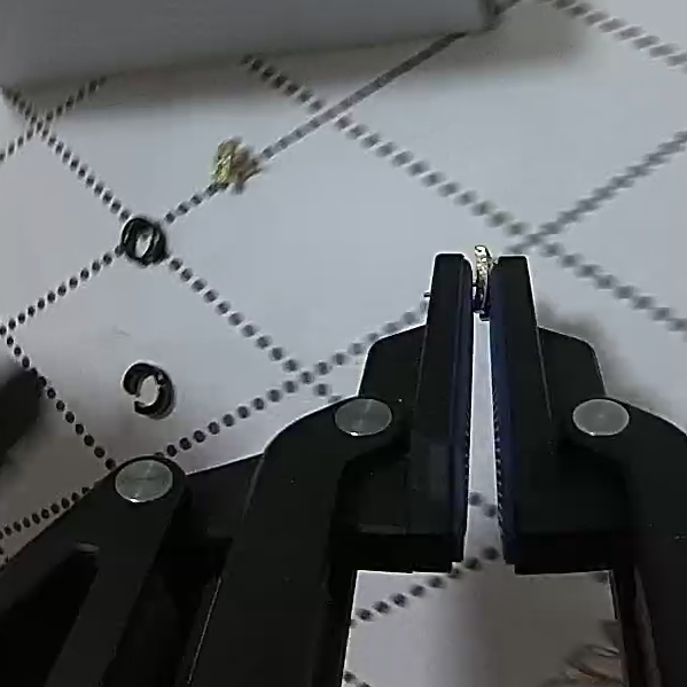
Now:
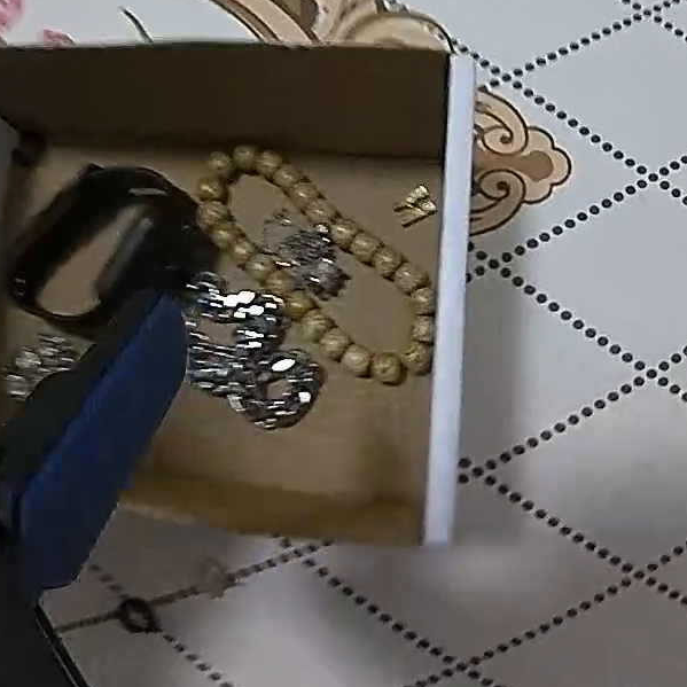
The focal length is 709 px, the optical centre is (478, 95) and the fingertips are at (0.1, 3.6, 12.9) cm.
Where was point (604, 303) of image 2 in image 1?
out of view
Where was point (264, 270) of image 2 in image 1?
out of view
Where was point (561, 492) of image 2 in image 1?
[632, 2]
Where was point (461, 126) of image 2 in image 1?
out of view
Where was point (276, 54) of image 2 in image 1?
out of view
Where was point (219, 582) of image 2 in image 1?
[238, 172]
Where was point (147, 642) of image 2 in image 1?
[154, 275]
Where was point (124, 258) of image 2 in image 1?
out of view
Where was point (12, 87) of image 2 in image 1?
out of view
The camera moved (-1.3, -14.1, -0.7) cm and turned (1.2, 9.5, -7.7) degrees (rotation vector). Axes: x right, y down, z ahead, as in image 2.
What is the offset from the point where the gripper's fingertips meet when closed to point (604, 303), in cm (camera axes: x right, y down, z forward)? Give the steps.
Same point in image 1: out of view, so can't triangulate
Depth ≈ 22.2 cm
Right of the camera ≈ 4.1 cm
Down from the camera ≈ 6.8 cm
Offset = (right, down, depth) - fingertips = (4.1, 6.8, 22.2) - (0.1, 3.6, 12.9) = (4.0, 3.2, 9.3) cm
Between the fingers? no
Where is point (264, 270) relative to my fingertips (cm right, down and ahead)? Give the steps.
Same point in image 1: out of view, so can't triangulate
Depth ≈ 21.5 cm
Right of the camera ≈ -6.9 cm
Down from the camera ≈ 5.6 cm
Offset = (right, down, depth) - fingertips = (-6.9, 5.6, 21.5) - (0.1, 3.6, 12.9) = (-7.0, 2.0, 8.6) cm
Between the fingers? no
